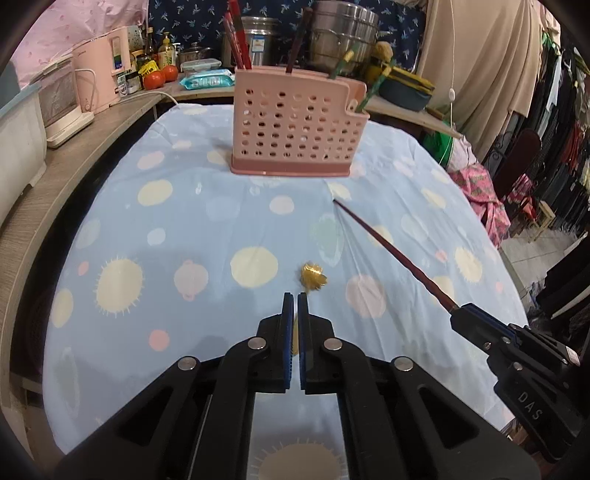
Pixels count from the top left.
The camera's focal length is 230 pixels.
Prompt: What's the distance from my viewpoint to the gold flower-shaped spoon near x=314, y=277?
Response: Roughly 21.1 centimetres.

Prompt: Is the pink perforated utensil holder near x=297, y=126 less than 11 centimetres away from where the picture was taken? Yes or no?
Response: no

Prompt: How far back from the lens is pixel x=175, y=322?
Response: About 16.9 centimetres.

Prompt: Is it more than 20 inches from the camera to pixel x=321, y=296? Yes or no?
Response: no

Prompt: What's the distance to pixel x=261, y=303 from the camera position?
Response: It's 19.6 centimetres away.

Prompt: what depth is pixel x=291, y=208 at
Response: Estimated at 27.4 centimetres.

